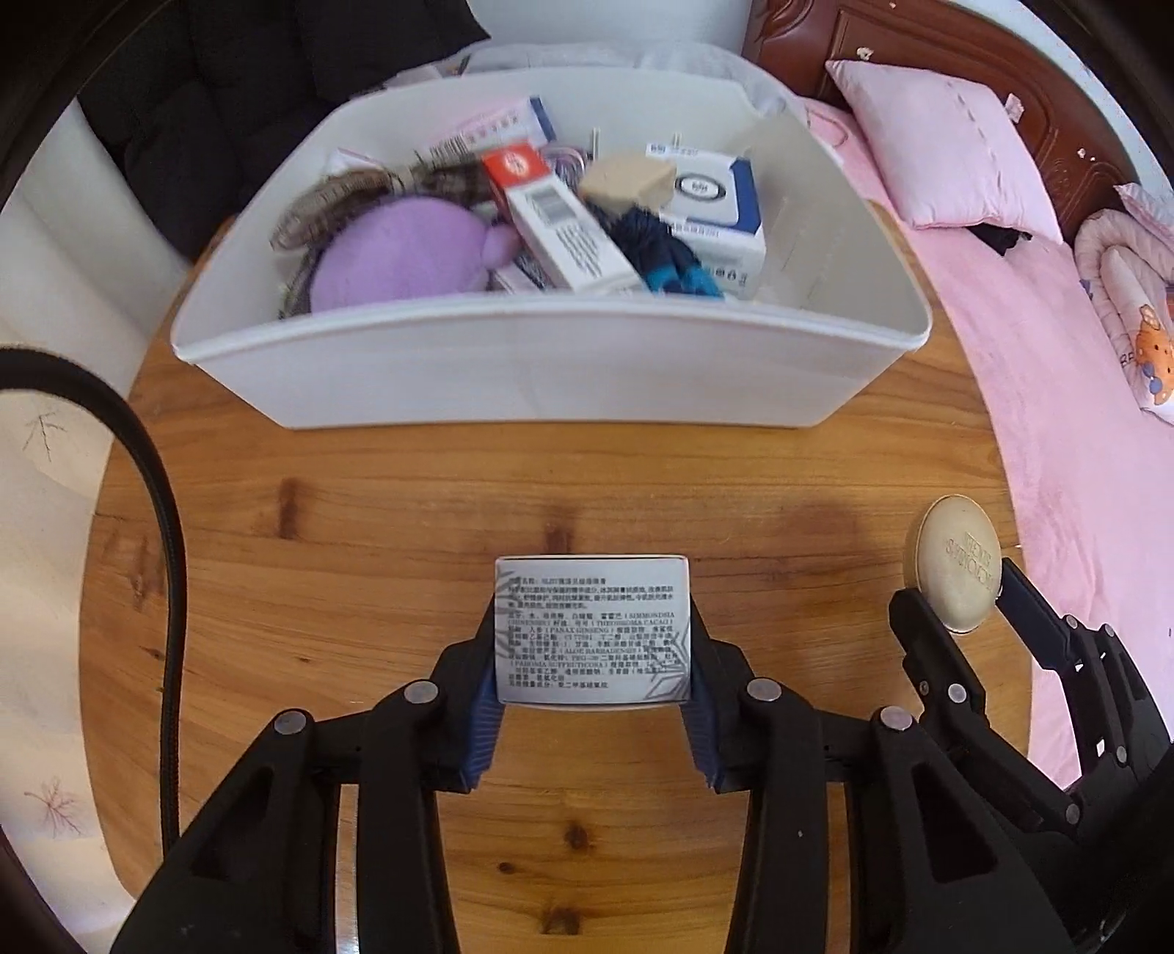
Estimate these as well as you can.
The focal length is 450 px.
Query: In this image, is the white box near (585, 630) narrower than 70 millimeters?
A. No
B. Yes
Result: B
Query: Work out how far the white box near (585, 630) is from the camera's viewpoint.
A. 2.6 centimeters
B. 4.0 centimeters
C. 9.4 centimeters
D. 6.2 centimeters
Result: C
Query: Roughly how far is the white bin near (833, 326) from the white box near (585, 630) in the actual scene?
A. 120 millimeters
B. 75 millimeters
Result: A
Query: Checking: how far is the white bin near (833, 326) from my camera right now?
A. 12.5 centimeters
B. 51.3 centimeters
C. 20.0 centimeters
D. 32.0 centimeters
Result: A
